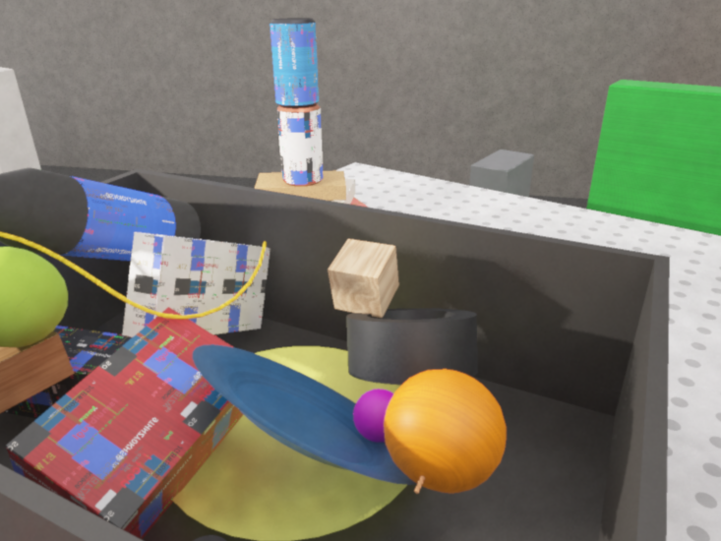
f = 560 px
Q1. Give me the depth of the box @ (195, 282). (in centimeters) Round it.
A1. 53cm

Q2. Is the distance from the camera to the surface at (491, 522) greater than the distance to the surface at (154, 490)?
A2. yes

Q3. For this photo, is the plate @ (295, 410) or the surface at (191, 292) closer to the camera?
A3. the plate @ (295, 410)

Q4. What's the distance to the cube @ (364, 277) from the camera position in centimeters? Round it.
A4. 47cm

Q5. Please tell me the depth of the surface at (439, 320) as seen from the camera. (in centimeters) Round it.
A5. 44cm

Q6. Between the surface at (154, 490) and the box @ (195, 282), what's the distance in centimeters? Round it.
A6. 21cm

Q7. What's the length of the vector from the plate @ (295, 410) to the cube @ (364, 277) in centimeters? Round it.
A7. 12cm

